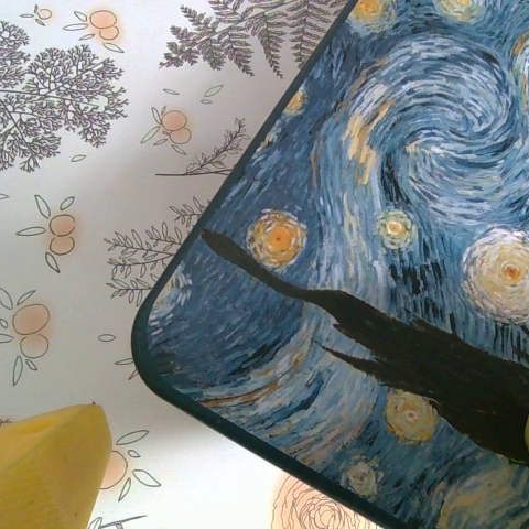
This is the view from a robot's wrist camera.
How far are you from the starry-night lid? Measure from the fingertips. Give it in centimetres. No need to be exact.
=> 4 cm
